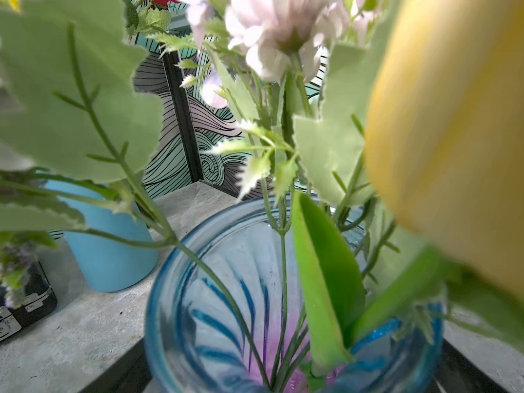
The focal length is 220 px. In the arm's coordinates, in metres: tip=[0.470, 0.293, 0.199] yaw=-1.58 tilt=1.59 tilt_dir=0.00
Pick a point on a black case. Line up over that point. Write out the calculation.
Black case: at (31, 311)
Going straight down, the gripper lands: below the image
Gap right in the image ≈ -0.342 m
Gap up in the image ≈ 0.133 m
Image right, in the arm's axes = (cos(yaw), sin(yaw)) = (cos(-1.58), sin(-1.58)) = (-0.009, -1.000)
Image up, in the arm's axes = (-sin(yaw), cos(yaw)) = (1.000, -0.009)
Move = gap right × image right + gap up × image up = -0.342 × (-0.009, -1.000) + 0.133 × (1.000, -0.009) = (0.136, 0.341) m
Goal = tip + move = (0.470, 0.293) + (0.136, 0.341) = (0.606, 0.634) m
Distance to move = √(0.136² + 0.341²) = 0.367 m
Already lined up (within 0.02 m)? 0.367 ≥ 0.02, so no
